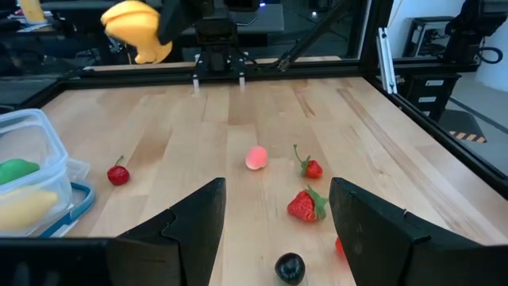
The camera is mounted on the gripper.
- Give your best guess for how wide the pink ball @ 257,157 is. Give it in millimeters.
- About 27 mm.
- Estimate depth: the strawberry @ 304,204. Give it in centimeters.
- About 26.5 cm.
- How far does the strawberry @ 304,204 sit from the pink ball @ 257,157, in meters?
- About 0.099 m.
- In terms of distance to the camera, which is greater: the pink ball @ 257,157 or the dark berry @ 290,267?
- The pink ball.
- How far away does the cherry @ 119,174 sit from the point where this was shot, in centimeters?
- About 32.3 cm.
